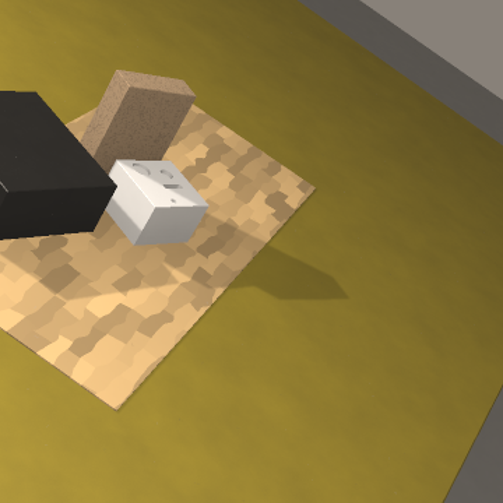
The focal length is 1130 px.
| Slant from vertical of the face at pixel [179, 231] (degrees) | 0° |
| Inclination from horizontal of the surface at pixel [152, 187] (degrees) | 0° |
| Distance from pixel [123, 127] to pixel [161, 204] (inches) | 4 in |
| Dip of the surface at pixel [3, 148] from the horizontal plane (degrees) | 0° |
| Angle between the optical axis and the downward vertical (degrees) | 62° |
